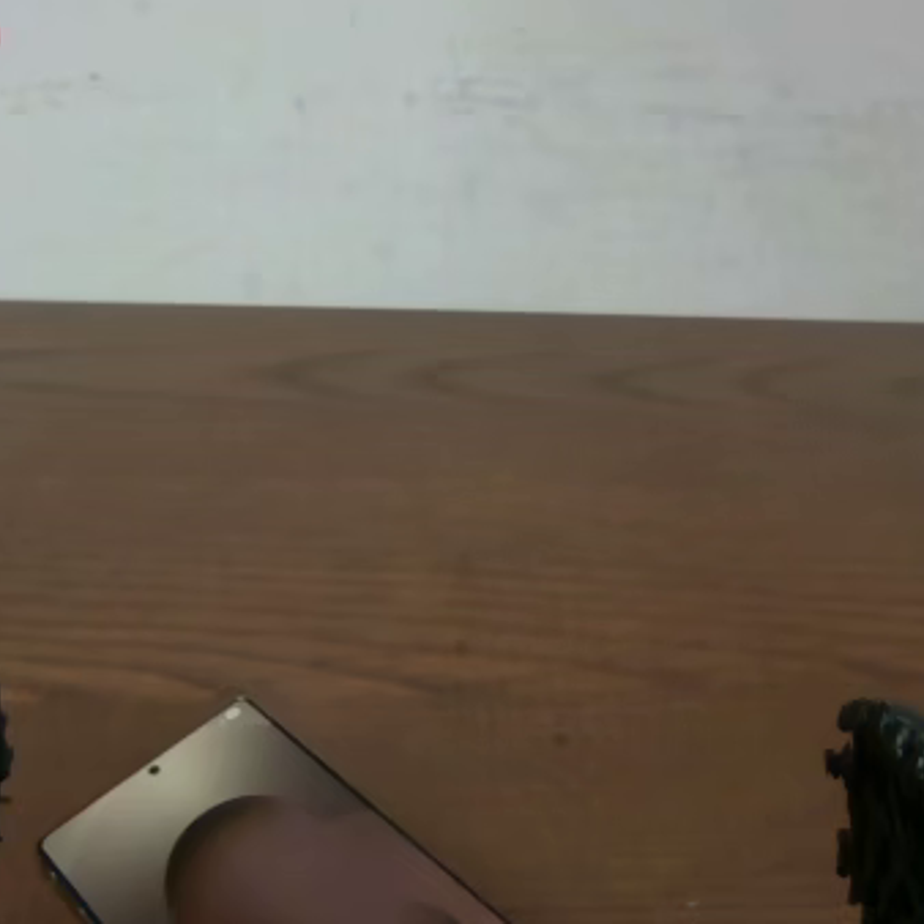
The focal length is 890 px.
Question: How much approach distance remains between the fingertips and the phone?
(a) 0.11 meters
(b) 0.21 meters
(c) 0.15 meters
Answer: a

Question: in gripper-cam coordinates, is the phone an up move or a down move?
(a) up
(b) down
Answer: b

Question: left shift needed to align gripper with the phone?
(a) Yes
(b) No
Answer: a

